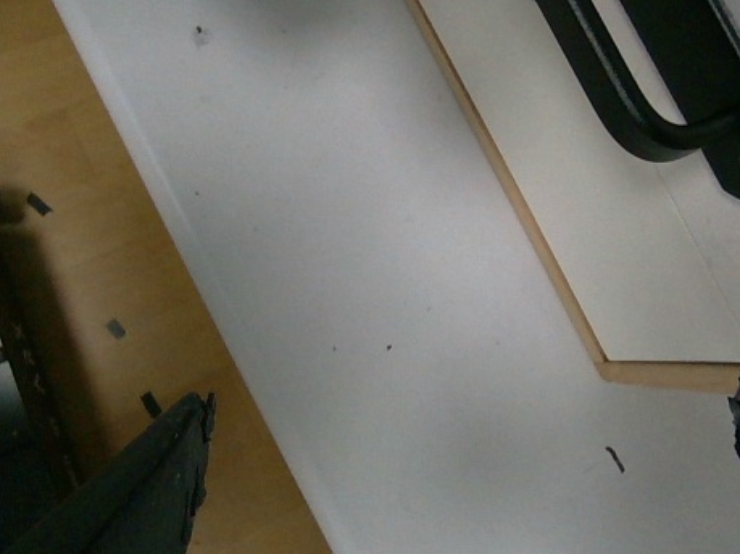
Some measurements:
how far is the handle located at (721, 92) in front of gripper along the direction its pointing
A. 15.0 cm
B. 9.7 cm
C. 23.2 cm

B

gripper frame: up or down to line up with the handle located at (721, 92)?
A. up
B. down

A

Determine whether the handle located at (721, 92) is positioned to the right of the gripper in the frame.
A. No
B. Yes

B

